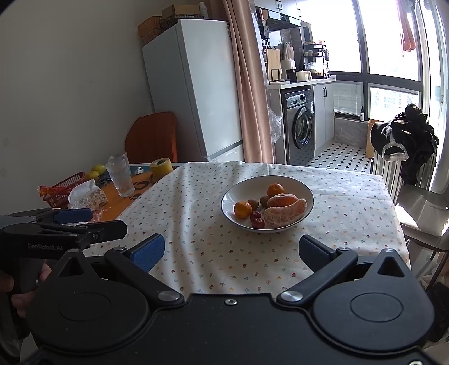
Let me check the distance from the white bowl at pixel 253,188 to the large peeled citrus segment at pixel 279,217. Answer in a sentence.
That's roughly 13.6 centimeters.
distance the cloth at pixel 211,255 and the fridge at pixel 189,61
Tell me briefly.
Estimated: 103.6 centimeters.
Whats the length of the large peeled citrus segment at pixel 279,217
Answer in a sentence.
I'd guess 8.7 centimeters.
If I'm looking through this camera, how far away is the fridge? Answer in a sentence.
The camera is 99.3 centimeters from the fridge.
